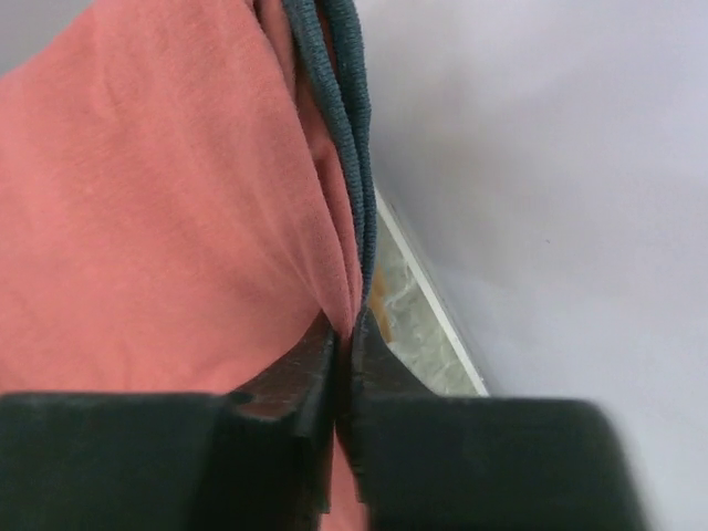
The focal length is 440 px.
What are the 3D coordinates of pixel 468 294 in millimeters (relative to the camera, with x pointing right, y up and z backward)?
(83, -24, -342)

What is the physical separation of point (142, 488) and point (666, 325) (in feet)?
0.847

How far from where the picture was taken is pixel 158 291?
180mm

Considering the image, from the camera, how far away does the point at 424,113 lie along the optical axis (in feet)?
0.935

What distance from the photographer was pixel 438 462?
0.031 m

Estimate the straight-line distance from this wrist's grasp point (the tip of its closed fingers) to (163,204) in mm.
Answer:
88

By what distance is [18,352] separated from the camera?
204mm

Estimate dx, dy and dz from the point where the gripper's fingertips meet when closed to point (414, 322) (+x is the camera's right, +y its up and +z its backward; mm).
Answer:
(45, -26, -183)

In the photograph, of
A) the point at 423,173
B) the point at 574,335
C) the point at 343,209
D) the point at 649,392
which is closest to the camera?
the point at 343,209

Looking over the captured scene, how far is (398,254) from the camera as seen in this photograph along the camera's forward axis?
333 millimetres

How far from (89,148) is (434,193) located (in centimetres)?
21.7

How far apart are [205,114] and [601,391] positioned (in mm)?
279

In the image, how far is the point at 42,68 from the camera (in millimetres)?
172

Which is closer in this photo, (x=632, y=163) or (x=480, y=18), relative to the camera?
(x=632, y=163)

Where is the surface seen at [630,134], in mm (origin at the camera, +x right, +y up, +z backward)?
(117, 57, -188)

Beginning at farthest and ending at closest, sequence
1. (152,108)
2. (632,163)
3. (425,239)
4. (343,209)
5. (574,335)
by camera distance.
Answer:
1. (425,239)
2. (574,335)
3. (632,163)
4. (152,108)
5. (343,209)

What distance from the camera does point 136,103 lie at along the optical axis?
165 millimetres

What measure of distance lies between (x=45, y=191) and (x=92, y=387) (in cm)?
9.1

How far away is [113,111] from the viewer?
16.9 cm

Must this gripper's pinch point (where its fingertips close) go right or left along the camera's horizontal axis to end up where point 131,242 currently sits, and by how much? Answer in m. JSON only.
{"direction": "left", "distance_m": 0.090}

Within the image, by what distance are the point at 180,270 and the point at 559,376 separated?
0.852 feet

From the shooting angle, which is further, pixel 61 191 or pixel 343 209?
pixel 61 191

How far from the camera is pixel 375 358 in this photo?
0.317ft

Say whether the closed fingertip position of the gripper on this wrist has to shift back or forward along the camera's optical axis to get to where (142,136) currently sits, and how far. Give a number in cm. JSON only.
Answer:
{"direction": "forward", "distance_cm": 1.8}

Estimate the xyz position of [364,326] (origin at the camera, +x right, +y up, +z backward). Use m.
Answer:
(0.000, -0.017, -0.120)

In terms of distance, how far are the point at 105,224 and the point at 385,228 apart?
194mm

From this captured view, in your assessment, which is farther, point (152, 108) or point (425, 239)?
point (425, 239)
